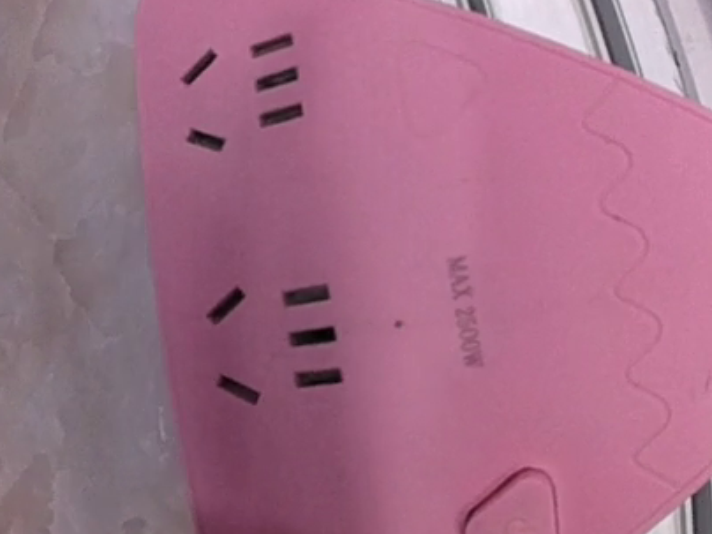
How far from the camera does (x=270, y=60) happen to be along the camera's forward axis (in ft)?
0.315

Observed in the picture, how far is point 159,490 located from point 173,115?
0.271 ft

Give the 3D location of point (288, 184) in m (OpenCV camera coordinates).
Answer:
(-0.010, -0.013, 0.094)

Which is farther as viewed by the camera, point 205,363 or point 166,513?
point 166,513

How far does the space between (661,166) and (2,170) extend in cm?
14.7

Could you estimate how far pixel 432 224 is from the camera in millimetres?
87

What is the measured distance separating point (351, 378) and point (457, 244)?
0.024 metres

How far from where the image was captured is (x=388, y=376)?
8.7 centimetres

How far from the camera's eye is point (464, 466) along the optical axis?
0.271ft

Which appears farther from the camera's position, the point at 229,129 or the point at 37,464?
the point at 37,464

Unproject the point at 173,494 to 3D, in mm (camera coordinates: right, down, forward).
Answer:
(-41, 51, 130)

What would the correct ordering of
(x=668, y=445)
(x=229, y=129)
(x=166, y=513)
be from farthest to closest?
1. (x=166, y=513)
2. (x=229, y=129)
3. (x=668, y=445)

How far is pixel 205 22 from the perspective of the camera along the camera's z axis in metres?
0.101

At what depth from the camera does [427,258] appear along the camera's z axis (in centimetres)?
8.7

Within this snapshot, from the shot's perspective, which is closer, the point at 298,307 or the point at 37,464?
the point at 298,307

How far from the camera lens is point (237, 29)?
99 mm

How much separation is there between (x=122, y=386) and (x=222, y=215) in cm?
5.9

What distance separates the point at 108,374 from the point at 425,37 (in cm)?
9.9

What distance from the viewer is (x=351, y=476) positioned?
0.288 ft

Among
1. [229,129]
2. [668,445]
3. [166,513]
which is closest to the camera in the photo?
[668,445]

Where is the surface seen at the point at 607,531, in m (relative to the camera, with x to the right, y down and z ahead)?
(0.035, 0.036, 0.076)

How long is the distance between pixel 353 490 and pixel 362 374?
18 mm

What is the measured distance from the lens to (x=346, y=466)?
0.290 ft
